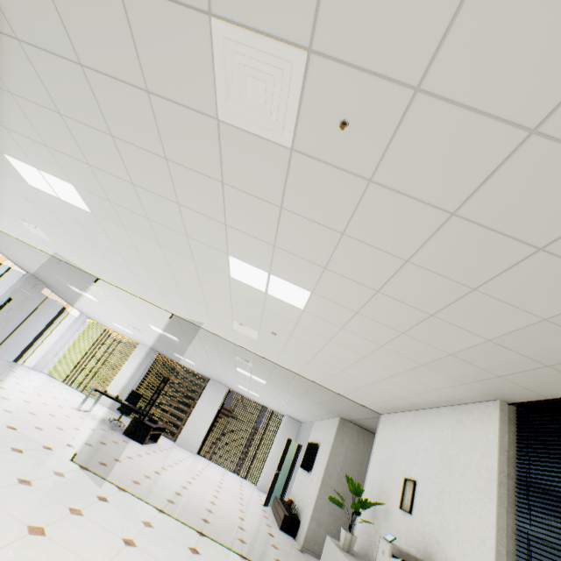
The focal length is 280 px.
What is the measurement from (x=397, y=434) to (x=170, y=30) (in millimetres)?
5846

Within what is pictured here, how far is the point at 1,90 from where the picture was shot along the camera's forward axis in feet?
7.82

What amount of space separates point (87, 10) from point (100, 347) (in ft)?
298

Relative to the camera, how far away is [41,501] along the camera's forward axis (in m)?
3.24

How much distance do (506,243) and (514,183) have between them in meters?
0.40

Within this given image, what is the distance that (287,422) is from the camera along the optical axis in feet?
41.7

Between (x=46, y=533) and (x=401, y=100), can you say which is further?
(x=46, y=533)

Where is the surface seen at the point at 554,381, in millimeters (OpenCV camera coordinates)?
(2403, 888, 2461)

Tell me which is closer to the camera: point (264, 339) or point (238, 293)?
point (238, 293)

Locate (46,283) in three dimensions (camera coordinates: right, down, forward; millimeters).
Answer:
(-9032, 118, 10805)

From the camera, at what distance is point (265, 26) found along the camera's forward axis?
1.24 m

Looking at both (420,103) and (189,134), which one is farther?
(189,134)

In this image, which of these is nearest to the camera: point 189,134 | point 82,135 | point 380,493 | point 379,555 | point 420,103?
point 420,103

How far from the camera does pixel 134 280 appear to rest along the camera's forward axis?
5.40m

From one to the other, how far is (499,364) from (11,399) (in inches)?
371

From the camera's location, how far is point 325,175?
173cm

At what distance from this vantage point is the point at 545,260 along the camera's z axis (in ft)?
5.20

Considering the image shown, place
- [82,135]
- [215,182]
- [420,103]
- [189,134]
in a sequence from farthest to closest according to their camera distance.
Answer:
[82,135] > [215,182] > [189,134] > [420,103]

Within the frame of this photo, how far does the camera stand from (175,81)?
1.64 meters

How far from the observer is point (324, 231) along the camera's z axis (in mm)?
2137

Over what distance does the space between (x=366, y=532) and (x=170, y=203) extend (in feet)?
18.5

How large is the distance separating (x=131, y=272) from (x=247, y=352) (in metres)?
2.92

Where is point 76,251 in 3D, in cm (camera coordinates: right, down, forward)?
(-392, -56, 539)
